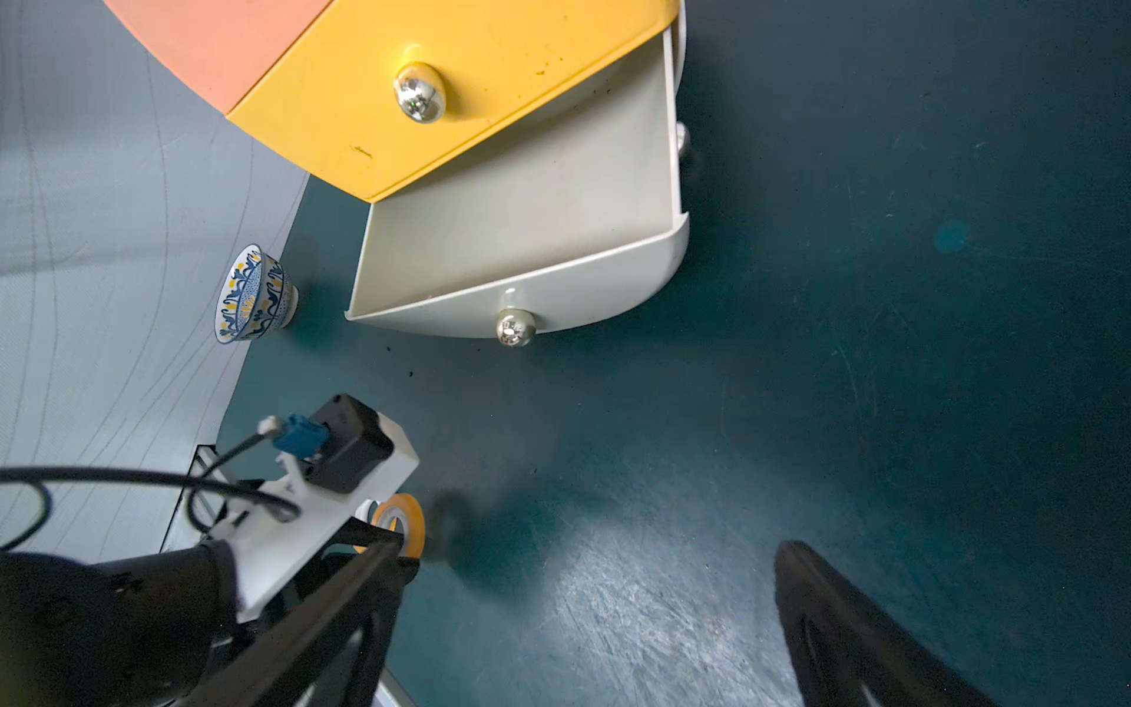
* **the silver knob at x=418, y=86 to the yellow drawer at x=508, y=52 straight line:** 4.3 centimetres
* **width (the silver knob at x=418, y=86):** 2.2 centimetres
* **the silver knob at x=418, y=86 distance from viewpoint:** 17.9 centimetres
